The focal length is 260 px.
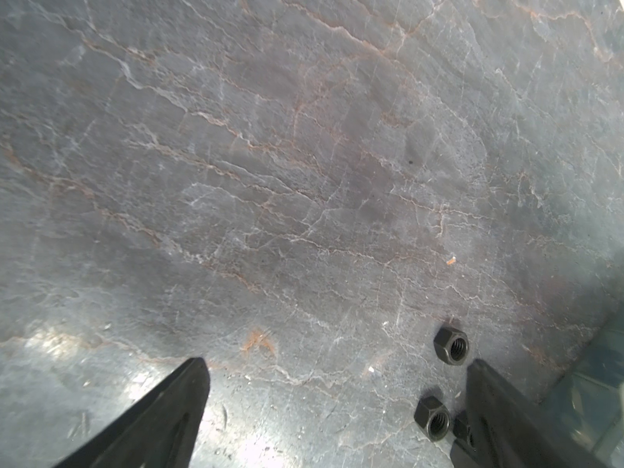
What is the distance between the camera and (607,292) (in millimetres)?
246

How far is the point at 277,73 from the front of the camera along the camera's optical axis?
14.3 centimetres

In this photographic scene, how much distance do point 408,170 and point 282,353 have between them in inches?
5.16

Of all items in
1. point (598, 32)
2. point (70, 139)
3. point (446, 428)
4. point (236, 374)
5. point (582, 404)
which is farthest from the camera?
point (598, 32)

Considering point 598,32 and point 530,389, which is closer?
point 530,389

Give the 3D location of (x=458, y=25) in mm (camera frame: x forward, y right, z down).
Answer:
(179, 107, -143)

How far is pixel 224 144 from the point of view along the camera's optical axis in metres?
0.136

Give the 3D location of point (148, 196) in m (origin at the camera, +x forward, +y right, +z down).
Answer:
(0.127, -0.075, -0.016)

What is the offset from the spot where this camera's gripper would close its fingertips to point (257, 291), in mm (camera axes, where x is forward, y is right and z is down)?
(46, -36, -20)

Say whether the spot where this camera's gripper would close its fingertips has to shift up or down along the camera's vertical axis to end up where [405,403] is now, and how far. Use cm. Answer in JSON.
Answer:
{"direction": "down", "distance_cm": 5.8}

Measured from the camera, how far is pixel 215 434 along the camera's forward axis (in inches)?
5.45

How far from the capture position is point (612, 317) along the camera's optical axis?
9.82 inches

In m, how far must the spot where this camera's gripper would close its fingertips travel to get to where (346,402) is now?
0.081

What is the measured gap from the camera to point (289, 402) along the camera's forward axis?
0.149m

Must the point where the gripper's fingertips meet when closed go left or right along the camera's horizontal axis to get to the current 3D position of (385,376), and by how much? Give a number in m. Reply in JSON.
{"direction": "right", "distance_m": 0.040}

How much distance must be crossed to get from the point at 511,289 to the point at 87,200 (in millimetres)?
277

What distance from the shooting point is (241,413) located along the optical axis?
0.466ft

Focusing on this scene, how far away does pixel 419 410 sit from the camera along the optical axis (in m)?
0.174

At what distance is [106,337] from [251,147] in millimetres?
105

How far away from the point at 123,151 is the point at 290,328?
11.4cm

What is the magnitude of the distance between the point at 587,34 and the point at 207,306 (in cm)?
39.4

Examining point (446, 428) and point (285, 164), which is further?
point (446, 428)

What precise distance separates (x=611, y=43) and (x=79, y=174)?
45.5cm

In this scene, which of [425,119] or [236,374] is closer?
[236,374]

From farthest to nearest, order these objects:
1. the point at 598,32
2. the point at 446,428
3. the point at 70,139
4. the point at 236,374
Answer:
the point at 598,32 > the point at 446,428 > the point at 236,374 > the point at 70,139

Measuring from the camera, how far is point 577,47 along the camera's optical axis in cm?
22.3

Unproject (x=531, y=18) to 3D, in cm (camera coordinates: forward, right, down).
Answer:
(20.3, 18.7, -17.1)
